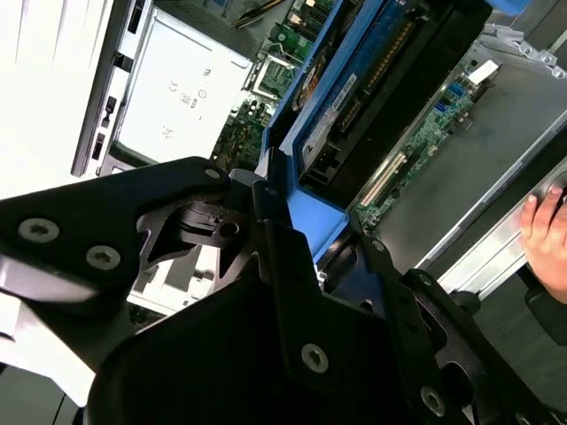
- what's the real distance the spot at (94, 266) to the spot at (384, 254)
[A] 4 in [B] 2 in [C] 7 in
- [A] 4 in
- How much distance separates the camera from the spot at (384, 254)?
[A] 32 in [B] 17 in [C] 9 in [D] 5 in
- [D] 5 in
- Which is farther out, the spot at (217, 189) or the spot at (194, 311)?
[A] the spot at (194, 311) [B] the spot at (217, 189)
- [B] the spot at (217, 189)
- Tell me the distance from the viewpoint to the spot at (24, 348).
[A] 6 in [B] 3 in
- [B] 3 in
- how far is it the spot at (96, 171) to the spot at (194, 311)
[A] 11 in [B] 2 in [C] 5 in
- [A] 11 in
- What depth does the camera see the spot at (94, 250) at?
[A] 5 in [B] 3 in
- [B] 3 in
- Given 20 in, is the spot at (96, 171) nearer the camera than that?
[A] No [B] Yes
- [B] Yes
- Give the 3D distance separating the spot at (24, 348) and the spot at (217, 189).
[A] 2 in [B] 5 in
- [A] 2 in
